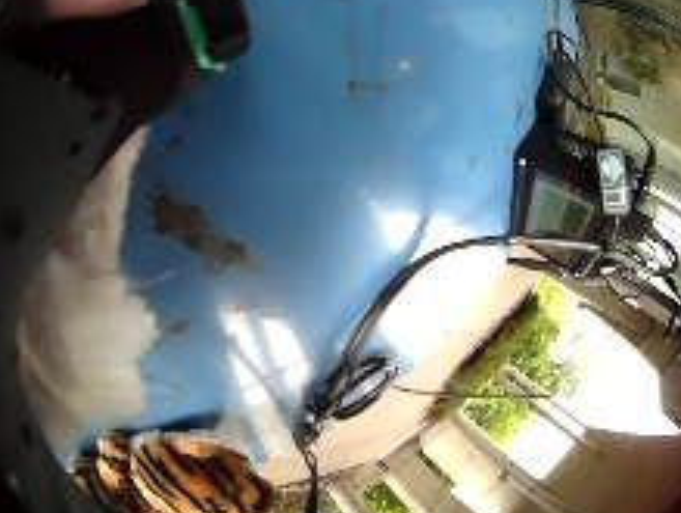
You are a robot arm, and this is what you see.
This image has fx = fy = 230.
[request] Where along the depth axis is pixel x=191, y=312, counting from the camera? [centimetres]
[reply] 7.0
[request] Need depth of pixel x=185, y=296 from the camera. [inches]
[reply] 2.6
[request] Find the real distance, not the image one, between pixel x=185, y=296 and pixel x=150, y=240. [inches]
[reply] 0.9
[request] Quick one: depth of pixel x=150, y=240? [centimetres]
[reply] 5.2
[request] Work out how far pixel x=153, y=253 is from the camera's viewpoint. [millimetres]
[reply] 54
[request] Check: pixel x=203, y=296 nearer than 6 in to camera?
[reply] Yes
